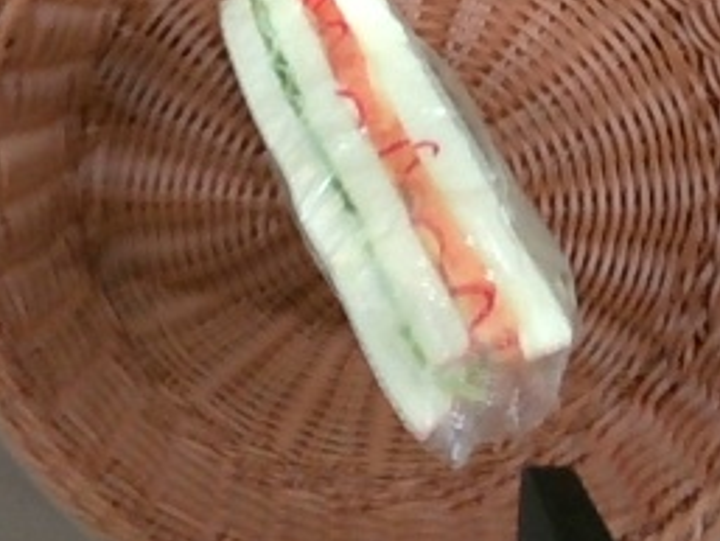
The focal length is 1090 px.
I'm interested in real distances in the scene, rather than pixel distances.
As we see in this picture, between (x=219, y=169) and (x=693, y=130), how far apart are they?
6.29 inches

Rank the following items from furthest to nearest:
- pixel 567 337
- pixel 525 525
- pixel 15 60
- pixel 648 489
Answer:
1. pixel 648 489
2. pixel 15 60
3. pixel 567 337
4. pixel 525 525

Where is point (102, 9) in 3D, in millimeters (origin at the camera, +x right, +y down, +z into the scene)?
(-83, -84, 340)

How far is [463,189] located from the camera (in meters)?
0.279

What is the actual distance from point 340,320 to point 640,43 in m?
0.138

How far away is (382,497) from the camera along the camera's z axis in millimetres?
408

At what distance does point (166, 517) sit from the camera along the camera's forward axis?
0.382 m

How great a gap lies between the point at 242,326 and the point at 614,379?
132mm

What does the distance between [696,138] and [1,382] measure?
0.796 feet

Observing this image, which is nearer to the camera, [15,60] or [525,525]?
[525,525]

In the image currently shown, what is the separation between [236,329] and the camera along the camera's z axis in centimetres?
38.8

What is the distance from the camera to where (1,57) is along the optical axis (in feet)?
1.031

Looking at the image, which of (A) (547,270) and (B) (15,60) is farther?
(B) (15,60)

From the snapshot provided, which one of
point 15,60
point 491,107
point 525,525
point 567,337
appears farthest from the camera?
point 491,107

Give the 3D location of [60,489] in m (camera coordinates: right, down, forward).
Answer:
(-0.100, 0.072, 0.366)

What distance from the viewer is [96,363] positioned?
0.382 metres

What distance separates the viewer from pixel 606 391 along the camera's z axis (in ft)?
1.303

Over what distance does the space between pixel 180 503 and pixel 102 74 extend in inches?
5.93

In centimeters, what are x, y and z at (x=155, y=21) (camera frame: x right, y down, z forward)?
(-6.8, -8.3, 35.3)

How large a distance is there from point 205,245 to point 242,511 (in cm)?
9.5

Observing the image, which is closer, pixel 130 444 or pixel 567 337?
pixel 567 337

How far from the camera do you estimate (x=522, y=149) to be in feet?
1.195

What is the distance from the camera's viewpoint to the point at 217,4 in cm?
34.7
